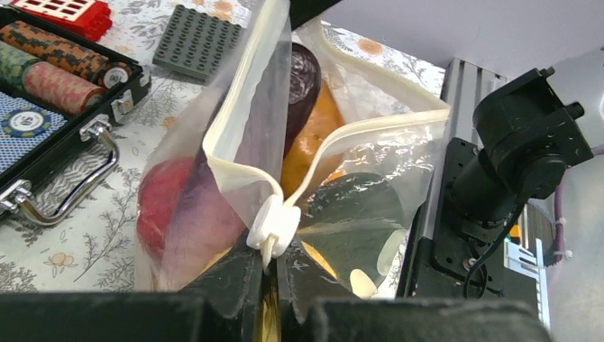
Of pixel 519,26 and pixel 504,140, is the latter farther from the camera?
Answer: no
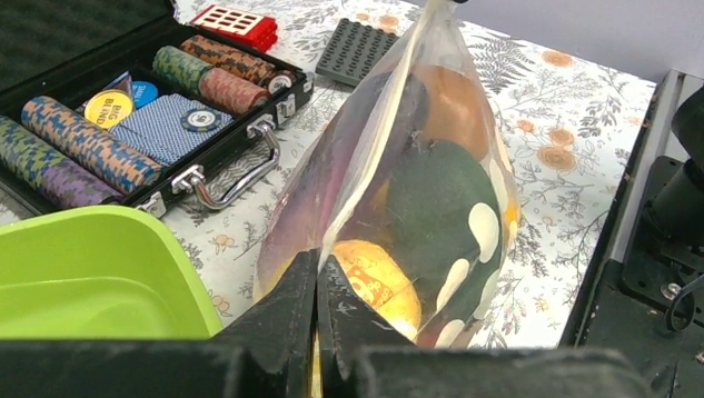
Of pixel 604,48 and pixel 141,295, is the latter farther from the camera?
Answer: no
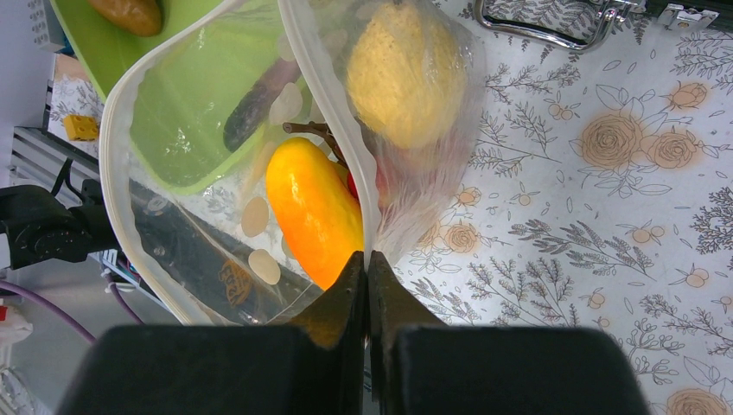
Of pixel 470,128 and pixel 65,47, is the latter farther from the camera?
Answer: yes
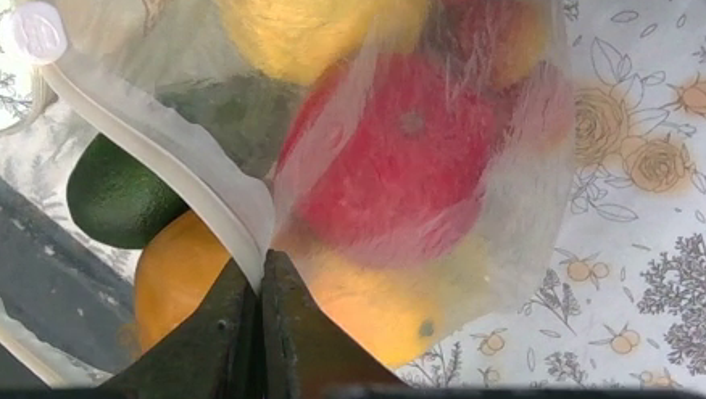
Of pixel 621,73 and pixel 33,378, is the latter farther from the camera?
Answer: yes
